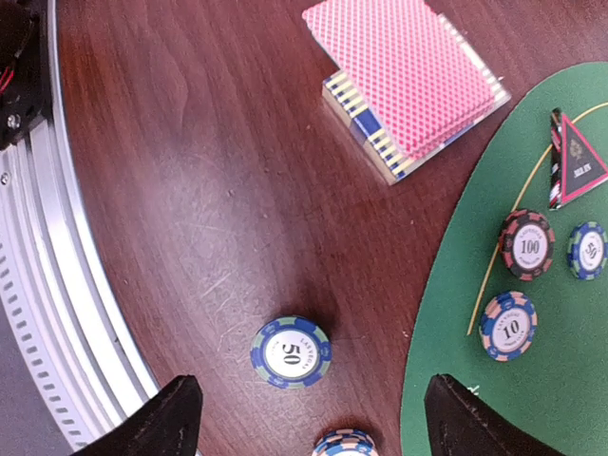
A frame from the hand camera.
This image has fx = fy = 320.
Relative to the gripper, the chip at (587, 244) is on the right.
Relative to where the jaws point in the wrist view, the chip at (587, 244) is 0.011 meters up.
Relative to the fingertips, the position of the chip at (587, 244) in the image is higher.
